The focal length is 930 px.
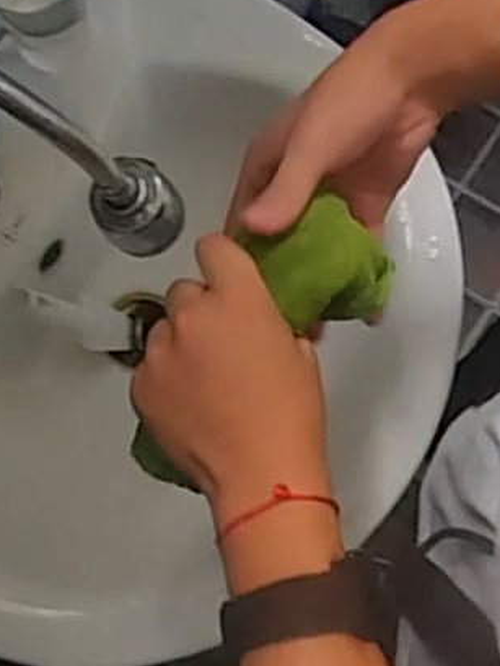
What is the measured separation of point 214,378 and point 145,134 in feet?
1.179

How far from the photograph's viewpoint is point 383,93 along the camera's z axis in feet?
1.501

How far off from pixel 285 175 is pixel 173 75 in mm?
306

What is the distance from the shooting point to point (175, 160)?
0.739m

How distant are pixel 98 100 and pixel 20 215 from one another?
11.0 cm

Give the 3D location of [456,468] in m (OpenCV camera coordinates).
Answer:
(0.102, 0.066, 0.457)

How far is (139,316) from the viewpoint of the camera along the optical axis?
819 millimetres

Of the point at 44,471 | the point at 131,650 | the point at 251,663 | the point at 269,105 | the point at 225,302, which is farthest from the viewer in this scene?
the point at 44,471

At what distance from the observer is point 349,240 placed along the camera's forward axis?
46.4cm

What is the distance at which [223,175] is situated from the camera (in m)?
0.736

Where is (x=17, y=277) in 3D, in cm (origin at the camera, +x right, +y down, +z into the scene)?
(-17.2, -4.1, 69.1)

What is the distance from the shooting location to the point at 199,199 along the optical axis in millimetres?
742

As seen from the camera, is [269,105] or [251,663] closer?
[251,663]

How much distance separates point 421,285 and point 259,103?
0.610ft

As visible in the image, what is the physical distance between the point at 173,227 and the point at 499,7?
0.690 ft

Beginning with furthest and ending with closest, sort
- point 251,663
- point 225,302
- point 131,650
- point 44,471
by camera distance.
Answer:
point 44,471 > point 131,650 > point 225,302 > point 251,663

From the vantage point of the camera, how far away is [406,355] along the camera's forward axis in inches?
26.47

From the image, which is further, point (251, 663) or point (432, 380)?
point (432, 380)

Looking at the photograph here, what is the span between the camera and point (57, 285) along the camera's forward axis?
0.724 metres

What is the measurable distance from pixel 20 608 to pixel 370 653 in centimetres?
35.1

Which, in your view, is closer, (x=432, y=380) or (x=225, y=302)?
(x=225, y=302)

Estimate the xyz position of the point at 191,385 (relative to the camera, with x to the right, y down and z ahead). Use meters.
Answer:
(-0.027, 0.024, 0.432)

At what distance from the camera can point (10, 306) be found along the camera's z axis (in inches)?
27.53
